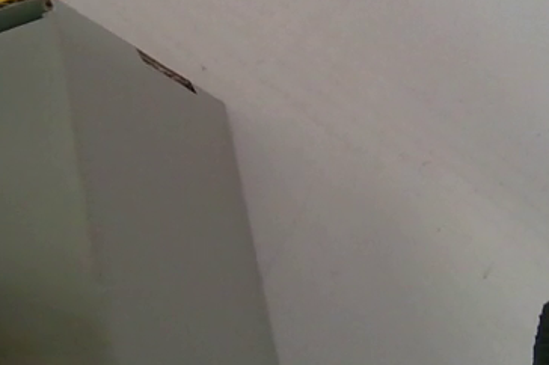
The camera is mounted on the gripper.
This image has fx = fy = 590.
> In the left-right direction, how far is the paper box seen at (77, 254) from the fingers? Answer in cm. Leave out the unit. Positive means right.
-2.8
